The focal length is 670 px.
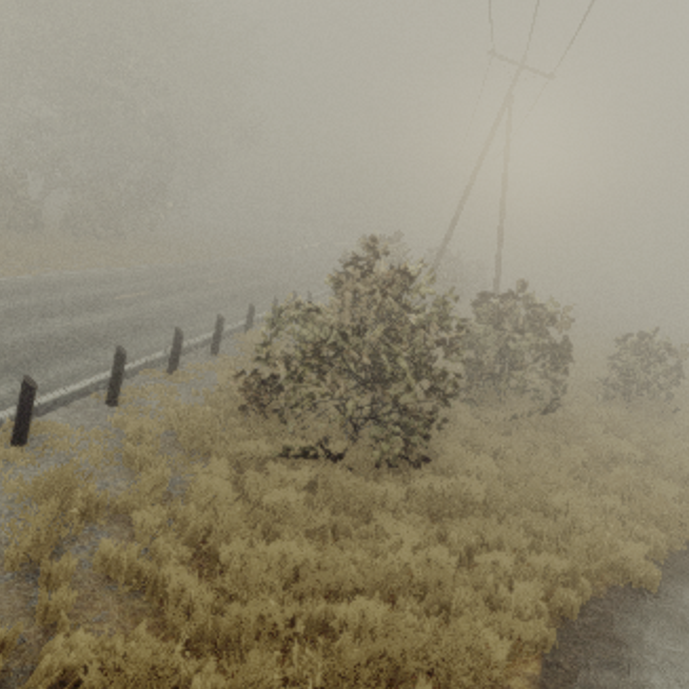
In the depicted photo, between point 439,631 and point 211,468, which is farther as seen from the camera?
point 211,468

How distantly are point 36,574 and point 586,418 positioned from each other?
42.6 feet

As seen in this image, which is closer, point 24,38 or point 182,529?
point 182,529

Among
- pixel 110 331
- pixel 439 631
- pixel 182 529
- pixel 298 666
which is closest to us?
pixel 298 666

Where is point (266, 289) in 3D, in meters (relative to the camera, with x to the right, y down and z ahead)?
(-3.19, -2.57, 30.21)

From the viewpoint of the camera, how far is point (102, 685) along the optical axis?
6057 mm

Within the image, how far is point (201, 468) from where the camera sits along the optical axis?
35.5ft

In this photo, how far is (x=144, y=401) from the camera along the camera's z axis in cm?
1362

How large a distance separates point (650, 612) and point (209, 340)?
13.2m

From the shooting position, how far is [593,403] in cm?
1964

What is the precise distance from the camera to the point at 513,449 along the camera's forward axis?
13571 millimetres

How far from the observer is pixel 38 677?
6.39 m

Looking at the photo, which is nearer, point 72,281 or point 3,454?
point 3,454

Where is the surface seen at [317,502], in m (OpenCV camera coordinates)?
(-0.30, 2.17, 10.21)

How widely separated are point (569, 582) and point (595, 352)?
20.6 metres

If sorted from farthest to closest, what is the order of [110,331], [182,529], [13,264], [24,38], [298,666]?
[24,38]
[13,264]
[110,331]
[182,529]
[298,666]

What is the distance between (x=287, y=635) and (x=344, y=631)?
0.55 meters

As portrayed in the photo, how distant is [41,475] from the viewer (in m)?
9.55
